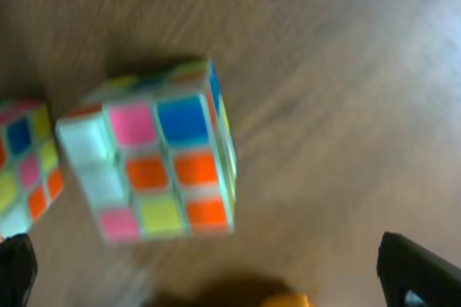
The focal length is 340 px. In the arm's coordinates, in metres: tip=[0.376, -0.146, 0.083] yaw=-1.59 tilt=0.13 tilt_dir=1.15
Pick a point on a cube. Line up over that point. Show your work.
Cube: pixel (144, 135)
Where the gripper would land: (208, 192)
Offset right in the image ~ -0.022 m
Offset up in the image ~ 0.022 m
Image right, in the arm's axes = (cos(yaw), sin(yaw)) = (cos(-1.59), sin(-1.59)) = (-0.019, -1.000)
Image up, in the arm's axes = (-sin(yaw), cos(yaw)) = (1.000, -0.019)
Move = offset right * image right + offset up * image up = -0.022 * (-0.019, -1.000) + 0.022 * (1.000, -0.019) = (0.022, 0.022) m
Goal = tip + move = (0.376, -0.146) + (0.022, 0.022) = (0.398, -0.124) m
Distance to move = sqrt(0.022**2 + 0.022**2) = 0.031 m
Lined up before the move (within 0.02 m)? 0.031 >= 0.02, so no
